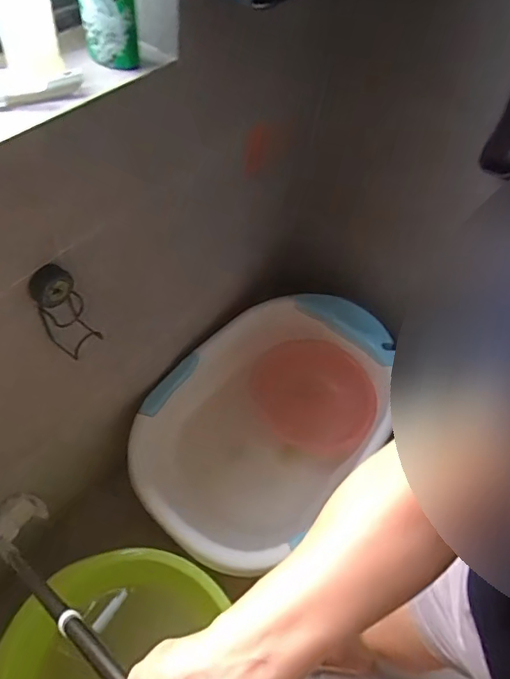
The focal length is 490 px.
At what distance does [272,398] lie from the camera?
1.338 metres

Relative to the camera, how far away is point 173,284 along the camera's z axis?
109.2 cm

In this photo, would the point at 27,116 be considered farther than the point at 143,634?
No

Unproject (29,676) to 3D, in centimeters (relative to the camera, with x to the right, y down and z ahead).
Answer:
(-36.8, 54.3, 83.4)

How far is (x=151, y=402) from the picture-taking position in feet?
3.935

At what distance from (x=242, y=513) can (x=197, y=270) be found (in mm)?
580

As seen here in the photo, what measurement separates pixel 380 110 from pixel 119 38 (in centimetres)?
60.4

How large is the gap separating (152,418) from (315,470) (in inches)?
16.14

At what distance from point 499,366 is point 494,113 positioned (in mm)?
923

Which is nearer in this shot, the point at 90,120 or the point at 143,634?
the point at 90,120

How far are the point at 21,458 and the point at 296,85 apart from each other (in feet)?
2.828

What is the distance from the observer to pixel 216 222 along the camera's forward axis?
3.423 feet

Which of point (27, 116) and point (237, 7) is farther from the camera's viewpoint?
point (237, 7)

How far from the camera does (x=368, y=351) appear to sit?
1.407m

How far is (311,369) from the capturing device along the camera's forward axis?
139.0 cm

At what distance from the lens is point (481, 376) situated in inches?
14.31

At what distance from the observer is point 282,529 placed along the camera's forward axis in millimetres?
1200

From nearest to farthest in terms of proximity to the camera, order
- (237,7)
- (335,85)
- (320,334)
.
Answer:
(237,7) < (335,85) < (320,334)

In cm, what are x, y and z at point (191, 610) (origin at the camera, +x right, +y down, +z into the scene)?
(-13.0, 53.3, 102.6)

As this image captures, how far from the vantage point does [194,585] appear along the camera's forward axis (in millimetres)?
1027

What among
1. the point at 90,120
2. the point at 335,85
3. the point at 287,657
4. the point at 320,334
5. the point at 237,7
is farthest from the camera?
the point at 320,334

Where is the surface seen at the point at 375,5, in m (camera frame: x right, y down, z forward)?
(0.169, -0.470, 0.651)

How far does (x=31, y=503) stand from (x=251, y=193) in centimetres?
78.5
